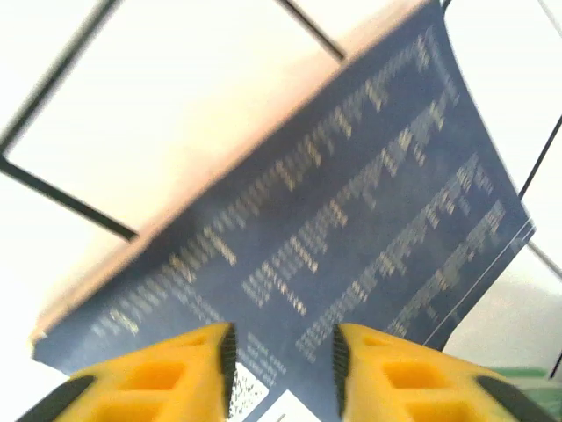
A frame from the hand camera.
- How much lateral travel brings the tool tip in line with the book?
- 3.7 centimetres right, roughly.
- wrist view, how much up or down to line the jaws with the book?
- Approximately 1.0 centimetres up.
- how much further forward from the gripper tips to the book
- I'd say 5.6 centimetres.
